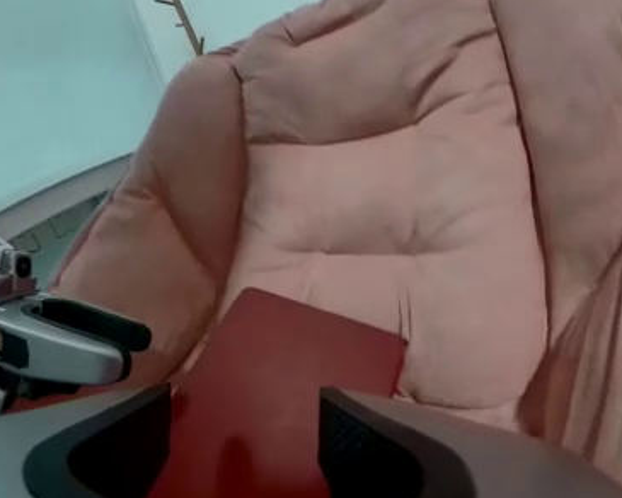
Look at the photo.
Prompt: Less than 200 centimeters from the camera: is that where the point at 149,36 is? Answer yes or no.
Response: yes

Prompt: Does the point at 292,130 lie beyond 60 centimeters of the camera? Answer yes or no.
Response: no

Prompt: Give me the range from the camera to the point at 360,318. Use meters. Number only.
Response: 0.250

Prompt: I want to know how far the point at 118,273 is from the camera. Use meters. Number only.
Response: 0.236

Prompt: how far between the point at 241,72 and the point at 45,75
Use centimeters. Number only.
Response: 98.0

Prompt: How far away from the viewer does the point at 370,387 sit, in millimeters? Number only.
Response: 185

